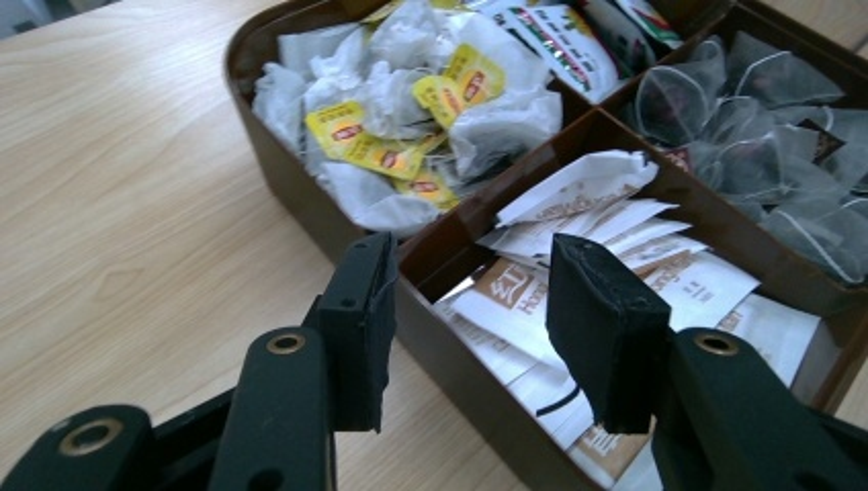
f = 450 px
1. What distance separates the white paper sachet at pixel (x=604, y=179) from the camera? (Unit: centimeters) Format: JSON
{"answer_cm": 17.6}
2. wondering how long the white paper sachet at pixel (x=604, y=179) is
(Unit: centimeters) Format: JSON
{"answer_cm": 5.9}
